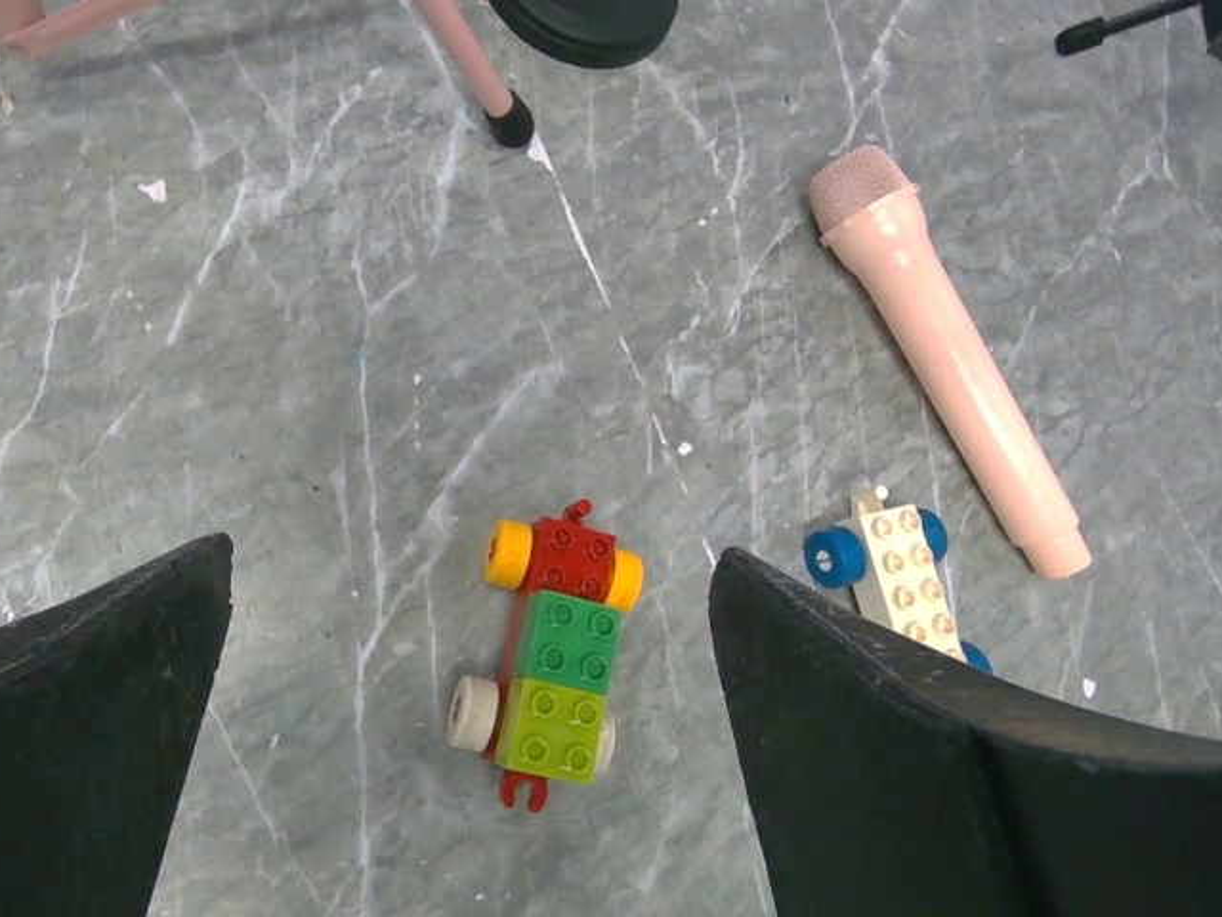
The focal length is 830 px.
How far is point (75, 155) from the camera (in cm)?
34.4
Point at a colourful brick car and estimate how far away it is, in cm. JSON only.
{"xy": [529, 717], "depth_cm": 29.0}
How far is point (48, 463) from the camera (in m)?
0.313
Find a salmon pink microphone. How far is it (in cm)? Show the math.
Location: (860, 191)
Edges: (840, 156), (1047, 578)
Apparent size = √((1047 − 840)² + (578 − 156)²) = 470 px
Real size ≈ 23.3 cm
Depth = focal length × real size / apparent size = 830 × 23.3 / 470 = 41.1 cm
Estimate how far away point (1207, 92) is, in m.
0.557
